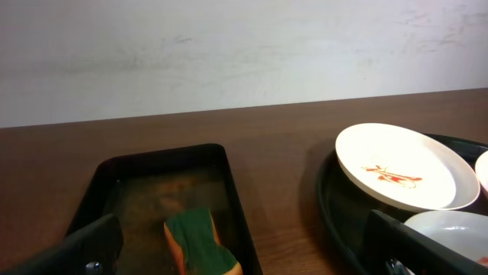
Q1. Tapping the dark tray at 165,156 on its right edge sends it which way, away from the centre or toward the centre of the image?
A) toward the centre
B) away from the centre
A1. B

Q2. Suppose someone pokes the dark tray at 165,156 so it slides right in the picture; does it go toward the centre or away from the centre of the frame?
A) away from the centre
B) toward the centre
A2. B

